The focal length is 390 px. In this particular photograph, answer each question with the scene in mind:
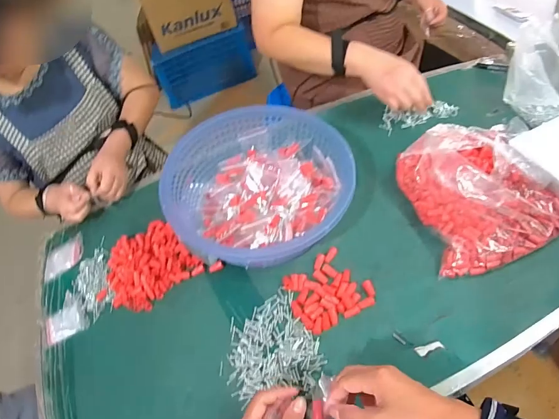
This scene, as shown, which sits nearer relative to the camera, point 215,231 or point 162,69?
point 215,231

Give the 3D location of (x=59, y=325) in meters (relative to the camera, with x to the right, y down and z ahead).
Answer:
(-0.395, 0.192, 0.577)

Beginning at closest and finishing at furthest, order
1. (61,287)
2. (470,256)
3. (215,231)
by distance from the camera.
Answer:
1. (470,256)
2. (215,231)
3. (61,287)

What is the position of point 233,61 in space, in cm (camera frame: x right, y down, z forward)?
(-28.2, -84.7, 209.5)

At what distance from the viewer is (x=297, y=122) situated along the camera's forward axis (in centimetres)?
62.5

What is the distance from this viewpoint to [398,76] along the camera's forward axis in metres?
0.622

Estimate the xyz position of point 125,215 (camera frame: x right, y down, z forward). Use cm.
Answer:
(-30.9, 0.7, 73.0)

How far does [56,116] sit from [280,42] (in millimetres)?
492

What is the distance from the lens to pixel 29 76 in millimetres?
664

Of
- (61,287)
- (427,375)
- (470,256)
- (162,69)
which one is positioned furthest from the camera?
(162,69)

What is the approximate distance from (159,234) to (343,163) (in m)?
0.327

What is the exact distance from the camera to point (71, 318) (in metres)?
0.578

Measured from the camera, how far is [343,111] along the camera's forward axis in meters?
0.751

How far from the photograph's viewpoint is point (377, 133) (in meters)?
0.694

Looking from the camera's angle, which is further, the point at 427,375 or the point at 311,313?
the point at 311,313

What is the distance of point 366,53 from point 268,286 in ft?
1.398

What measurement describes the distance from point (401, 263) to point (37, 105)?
0.785 m

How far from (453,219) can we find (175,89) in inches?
78.19

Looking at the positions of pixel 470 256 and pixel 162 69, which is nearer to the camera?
pixel 470 256

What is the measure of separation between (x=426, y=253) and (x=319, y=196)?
176 millimetres

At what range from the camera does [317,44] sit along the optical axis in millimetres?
673

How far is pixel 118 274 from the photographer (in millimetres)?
607

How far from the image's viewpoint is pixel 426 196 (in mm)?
545
